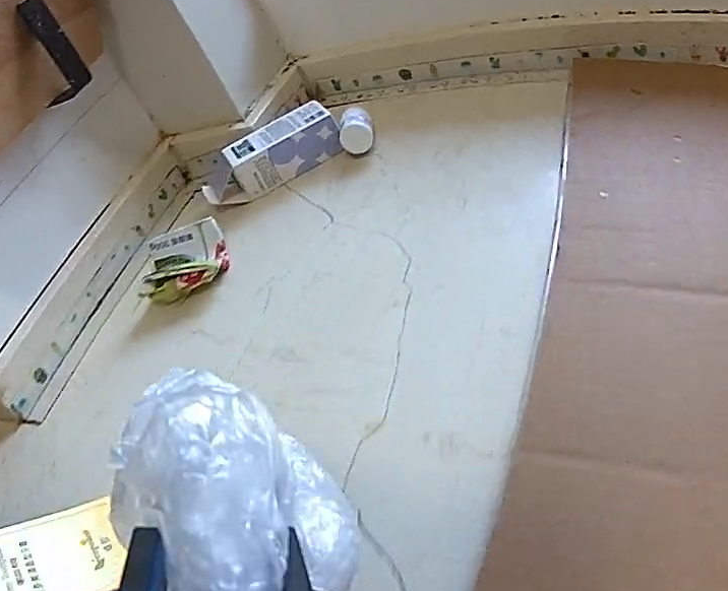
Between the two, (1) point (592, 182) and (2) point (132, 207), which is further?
(2) point (132, 207)

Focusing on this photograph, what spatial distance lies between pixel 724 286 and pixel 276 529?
0.837ft

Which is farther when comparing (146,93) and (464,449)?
(146,93)

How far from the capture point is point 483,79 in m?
0.49

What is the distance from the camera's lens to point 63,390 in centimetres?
38.5

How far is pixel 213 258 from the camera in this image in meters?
0.42

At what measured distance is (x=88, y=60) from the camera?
41.6cm

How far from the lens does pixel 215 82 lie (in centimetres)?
46.8

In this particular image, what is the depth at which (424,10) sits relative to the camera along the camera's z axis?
0.48 meters

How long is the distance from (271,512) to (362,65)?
18.89 inches

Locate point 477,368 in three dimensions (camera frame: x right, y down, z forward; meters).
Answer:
(0.055, 0.033, 0.292)

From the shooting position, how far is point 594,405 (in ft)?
0.82

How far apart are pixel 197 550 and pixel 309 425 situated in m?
0.20

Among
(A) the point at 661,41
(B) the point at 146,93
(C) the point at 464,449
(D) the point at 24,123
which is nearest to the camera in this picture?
(C) the point at 464,449

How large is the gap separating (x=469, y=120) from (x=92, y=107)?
0.29 m

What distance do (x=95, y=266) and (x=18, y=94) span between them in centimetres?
14.6

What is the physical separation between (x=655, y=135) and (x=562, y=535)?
266 mm

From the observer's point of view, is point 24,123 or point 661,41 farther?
point 661,41

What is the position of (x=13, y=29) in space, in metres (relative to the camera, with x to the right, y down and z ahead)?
(-0.212, -0.182, 0.330)

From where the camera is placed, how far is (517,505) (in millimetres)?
229

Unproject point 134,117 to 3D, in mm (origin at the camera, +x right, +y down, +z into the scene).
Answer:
(-189, -159, 496)

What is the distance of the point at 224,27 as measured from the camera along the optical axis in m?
0.47

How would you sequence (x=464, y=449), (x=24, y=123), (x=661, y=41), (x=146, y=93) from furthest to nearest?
1. (x=146, y=93)
2. (x=661, y=41)
3. (x=24, y=123)
4. (x=464, y=449)
